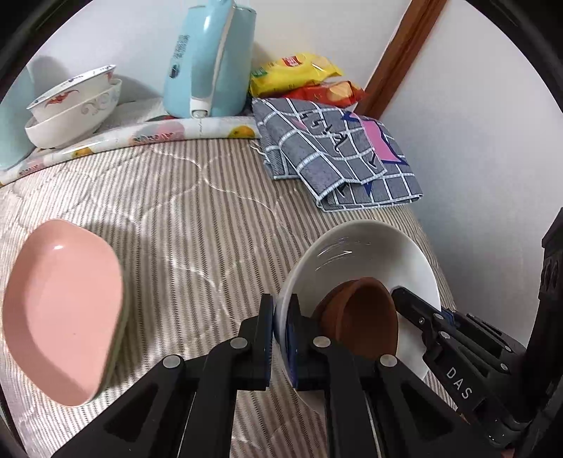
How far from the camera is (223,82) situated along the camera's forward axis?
0.242 m

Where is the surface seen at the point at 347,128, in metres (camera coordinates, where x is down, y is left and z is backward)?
(-0.184, -0.110, -0.297)

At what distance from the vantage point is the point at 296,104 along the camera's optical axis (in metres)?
0.272

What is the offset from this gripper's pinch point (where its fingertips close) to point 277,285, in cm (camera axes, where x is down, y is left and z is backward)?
(0.4, 0.0, -7.1)

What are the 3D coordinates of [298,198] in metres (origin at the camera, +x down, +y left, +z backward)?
(-0.057, -0.025, -0.266)

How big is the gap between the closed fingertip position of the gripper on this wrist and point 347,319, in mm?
48

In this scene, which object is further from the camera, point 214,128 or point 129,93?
point 129,93

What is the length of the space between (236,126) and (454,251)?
497mm

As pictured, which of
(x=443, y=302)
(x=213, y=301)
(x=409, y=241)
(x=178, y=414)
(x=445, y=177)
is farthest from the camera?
(x=445, y=177)

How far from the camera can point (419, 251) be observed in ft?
0.420

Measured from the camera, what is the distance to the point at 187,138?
25.9 cm

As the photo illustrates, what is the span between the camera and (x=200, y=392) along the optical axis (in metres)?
0.050

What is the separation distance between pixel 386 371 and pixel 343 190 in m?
0.258

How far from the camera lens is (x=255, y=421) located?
13.2 cm

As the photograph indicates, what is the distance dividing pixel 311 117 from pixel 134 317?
33.0 cm

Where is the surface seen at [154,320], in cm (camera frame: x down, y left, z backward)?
(6.4, 10.4, -15.2)

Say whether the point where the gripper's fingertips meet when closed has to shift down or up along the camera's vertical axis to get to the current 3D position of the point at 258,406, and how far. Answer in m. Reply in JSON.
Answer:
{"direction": "down", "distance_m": 0.098}

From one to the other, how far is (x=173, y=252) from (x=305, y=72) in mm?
370

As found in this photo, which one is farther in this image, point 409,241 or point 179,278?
point 179,278

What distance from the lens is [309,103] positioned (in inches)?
10.95

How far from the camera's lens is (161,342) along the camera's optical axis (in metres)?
0.146

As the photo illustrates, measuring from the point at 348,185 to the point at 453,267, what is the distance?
0.335 meters

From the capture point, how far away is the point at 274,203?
0.251 meters

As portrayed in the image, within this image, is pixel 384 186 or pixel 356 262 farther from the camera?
pixel 384 186

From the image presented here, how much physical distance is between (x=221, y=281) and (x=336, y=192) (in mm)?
183

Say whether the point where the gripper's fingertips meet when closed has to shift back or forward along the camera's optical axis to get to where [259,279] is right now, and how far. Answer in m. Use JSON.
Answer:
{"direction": "forward", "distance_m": 0.069}

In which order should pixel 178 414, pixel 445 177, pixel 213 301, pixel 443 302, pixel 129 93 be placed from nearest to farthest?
pixel 178 414
pixel 213 301
pixel 443 302
pixel 129 93
pixel 445 177
